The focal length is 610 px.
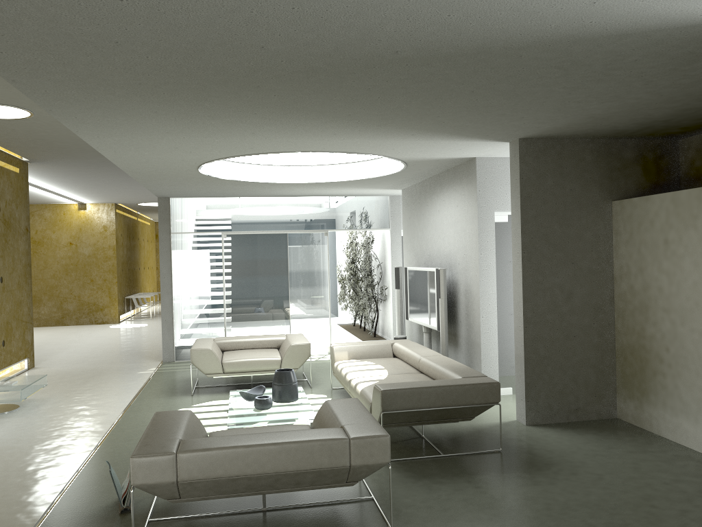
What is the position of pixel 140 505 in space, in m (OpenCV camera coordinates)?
(-1.41, 1.63, 4.09)

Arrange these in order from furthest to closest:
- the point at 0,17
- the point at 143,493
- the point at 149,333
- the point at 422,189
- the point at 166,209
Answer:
the point at 149,333 → the point at 166,209 → the point at 422,189 → the point at 143,493 → the point at 0,17

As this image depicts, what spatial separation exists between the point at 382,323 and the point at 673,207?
22.8 feet

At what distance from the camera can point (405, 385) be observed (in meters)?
4.92

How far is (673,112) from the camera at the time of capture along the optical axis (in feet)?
15.8

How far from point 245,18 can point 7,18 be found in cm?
102

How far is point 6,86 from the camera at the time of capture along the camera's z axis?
563 centimetres

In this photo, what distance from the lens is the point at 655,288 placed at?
17.4 feet

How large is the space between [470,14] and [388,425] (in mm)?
3356

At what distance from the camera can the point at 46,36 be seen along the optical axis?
9.32 feet

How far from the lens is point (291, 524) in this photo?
3733 mm

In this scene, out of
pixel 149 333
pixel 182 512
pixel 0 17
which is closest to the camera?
pixel 0 17

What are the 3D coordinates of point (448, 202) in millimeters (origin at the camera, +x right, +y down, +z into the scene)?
(1225, -766, 7677)

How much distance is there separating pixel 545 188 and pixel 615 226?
0.79 metres

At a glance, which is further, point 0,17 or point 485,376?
point 485,376

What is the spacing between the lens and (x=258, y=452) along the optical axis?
3451mm

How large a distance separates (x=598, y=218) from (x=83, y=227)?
14.3m

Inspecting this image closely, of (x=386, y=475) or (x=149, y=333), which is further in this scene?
(x=149, y=333)

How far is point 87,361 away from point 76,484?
6187 mm

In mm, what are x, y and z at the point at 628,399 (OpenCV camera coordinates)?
(2609, 1274, 5719)

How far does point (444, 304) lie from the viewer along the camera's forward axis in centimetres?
701

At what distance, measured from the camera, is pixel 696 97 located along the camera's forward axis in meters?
4.33
